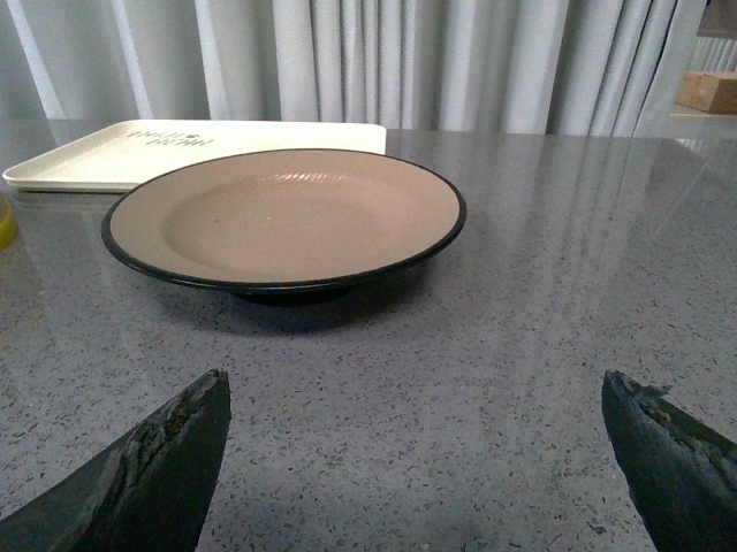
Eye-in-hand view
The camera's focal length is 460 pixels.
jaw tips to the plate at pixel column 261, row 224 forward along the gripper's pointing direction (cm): 24.0
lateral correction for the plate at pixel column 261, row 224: left
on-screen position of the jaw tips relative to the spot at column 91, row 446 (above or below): above
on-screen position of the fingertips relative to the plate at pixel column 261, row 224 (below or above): below
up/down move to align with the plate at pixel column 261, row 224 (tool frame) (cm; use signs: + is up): -6.4
